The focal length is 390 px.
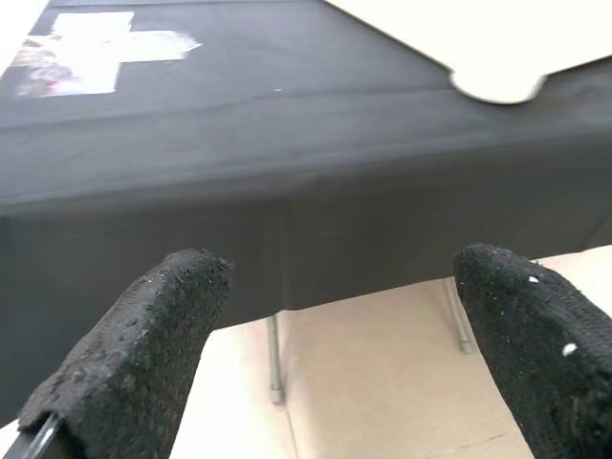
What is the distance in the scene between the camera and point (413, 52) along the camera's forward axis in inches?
11.25

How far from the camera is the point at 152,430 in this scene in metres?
0.062

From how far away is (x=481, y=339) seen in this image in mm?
88

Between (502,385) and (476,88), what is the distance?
215 mm

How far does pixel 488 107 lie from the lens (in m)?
0.236

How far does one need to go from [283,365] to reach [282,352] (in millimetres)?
33

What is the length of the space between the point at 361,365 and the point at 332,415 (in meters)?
0.132

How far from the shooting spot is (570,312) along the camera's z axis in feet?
0.209

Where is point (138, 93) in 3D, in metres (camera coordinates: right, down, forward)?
(-0.105, -0.083, 0.234)

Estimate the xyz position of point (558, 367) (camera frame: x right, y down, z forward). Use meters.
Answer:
(0.040, 0.022, 0.062)

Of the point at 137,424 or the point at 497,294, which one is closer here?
the point at 137,424

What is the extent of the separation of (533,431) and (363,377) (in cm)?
85.9

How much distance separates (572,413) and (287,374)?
0.870 meters

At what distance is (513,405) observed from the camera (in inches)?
2.95

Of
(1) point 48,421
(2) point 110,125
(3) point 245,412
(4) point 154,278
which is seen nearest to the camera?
(1) point 48,421

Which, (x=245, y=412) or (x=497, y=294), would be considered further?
(x=245, y=412)

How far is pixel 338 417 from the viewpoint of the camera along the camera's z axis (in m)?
0.811

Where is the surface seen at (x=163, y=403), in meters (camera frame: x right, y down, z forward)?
(-0.025, 0.029, 0.065)

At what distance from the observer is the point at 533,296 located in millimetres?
69

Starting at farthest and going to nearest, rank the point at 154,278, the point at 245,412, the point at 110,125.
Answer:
the point at 245,412 → the point at 110,125 → the point at 154,278

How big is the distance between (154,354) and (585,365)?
0.067m

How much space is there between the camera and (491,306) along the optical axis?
0.082 metres

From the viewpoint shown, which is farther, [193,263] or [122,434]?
[193,263]
